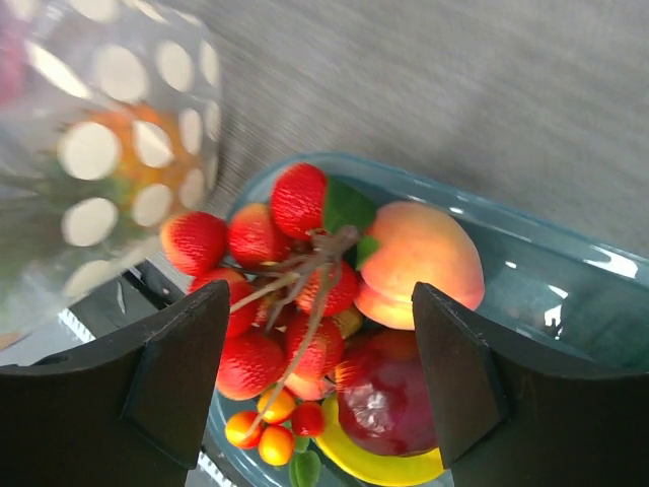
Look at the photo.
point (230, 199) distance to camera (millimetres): 344
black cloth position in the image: No black cloth in this image.
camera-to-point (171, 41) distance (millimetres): 252
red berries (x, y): (274, 264)
